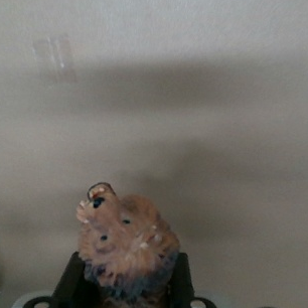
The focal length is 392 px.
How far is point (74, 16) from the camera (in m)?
0.232
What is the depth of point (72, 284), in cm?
13.3
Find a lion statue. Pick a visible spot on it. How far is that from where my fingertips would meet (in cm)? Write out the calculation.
Where the fingertips would meet: pixel (128, 275), depth: about 16.4 cm
Lion statue: pixel (127, 248), depth: about 13.9 cm
Ahead = object depth - fingertip depth = 13.9 - 16.4 = -2.5 cm
Right of the fingertips: about 0.1 cm
Down from the fingertips: about -2.0 cm
Straight-line distance = sqrt(ahead^2 + right^2 + down^2) = sqrt((-2.5)^2 + 0.1^2 + (-2.0)^2) = 3.2 cm
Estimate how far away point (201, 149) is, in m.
0.248
